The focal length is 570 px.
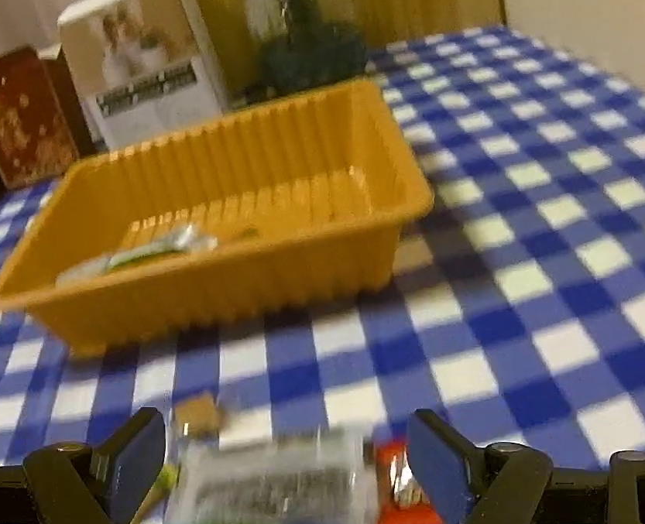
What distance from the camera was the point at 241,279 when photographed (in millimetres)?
321

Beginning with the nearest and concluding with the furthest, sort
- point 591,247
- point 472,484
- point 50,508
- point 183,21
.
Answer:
point 50,508
point 472,484
point 591,247
point 183,21

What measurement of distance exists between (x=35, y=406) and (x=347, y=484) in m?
0.22

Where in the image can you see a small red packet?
(404, 493)

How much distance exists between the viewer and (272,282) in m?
0.33

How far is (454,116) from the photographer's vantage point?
52.3 centimetres

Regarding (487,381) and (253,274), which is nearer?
(487,381)

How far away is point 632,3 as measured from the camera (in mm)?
457

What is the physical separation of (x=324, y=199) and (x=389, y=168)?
0.10m

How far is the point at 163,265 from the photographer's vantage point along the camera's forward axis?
0.30 meters

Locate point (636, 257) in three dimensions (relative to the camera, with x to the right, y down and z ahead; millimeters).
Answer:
(189, -4, 312)

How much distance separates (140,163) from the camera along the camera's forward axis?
0.47 m

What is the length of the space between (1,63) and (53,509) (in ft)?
2.07

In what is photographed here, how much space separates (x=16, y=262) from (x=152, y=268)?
0.12m

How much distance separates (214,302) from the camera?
0.34 m

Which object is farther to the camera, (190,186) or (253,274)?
(190,186)

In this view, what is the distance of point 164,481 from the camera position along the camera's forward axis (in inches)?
10.15

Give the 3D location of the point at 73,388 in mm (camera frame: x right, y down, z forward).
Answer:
(-156, 79, 335)
